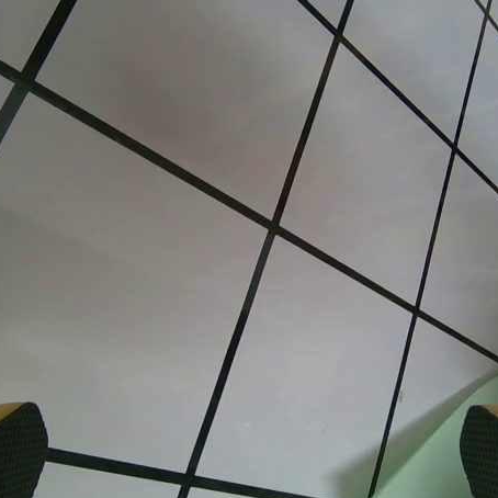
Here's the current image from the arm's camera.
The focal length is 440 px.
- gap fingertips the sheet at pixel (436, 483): 18.9 cm
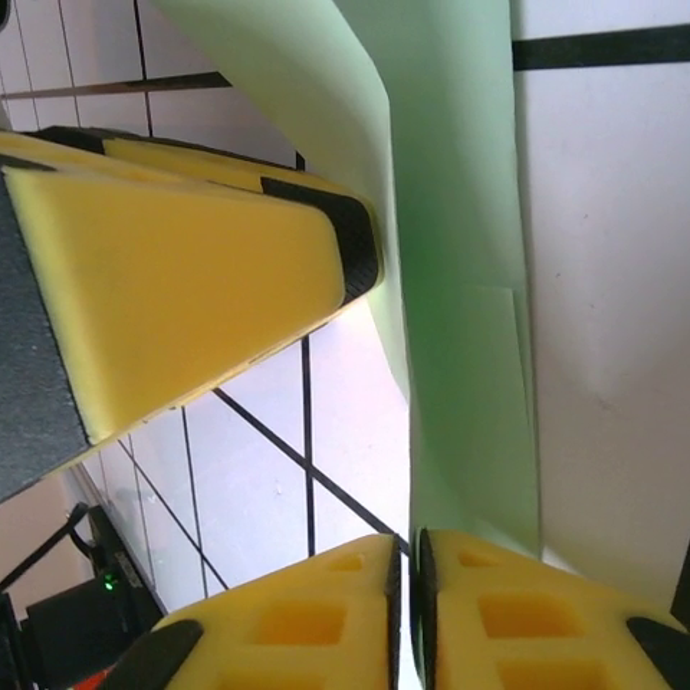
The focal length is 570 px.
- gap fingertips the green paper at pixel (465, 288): 4.6 cm
